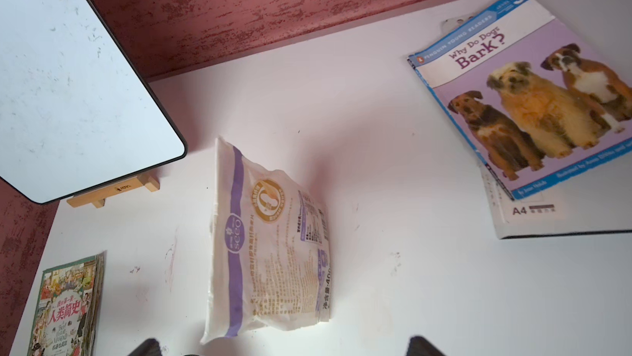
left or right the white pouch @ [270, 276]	left
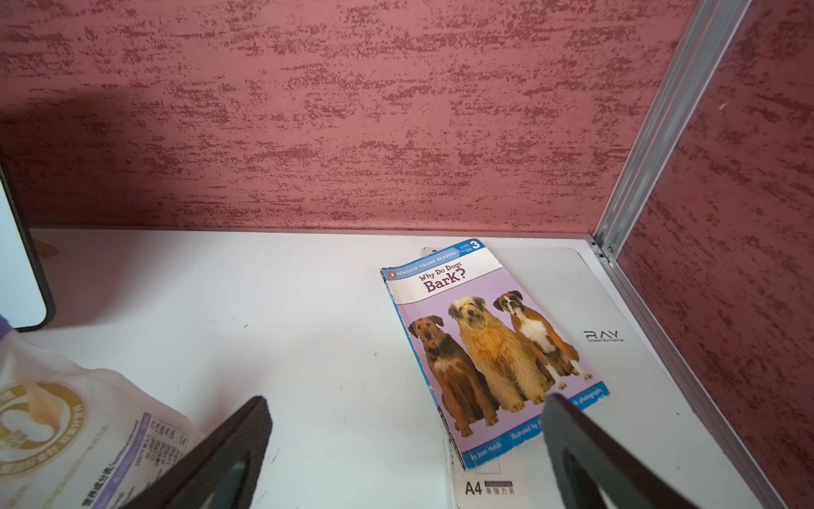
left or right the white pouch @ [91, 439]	left
